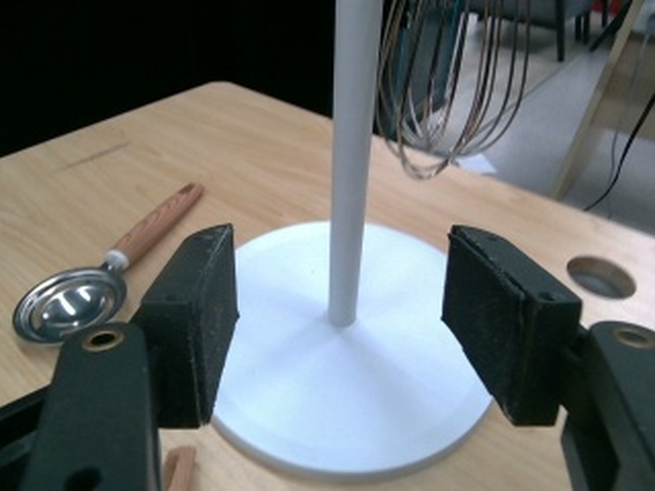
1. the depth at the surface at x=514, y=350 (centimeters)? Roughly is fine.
8 centimeters
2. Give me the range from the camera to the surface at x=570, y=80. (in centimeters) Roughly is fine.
258 centimeters
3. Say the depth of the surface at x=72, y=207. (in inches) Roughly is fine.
16 inches
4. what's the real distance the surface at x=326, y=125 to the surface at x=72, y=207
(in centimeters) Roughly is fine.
30 centimeters
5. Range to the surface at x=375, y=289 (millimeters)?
322 millimeters
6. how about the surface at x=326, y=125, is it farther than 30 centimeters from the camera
yes
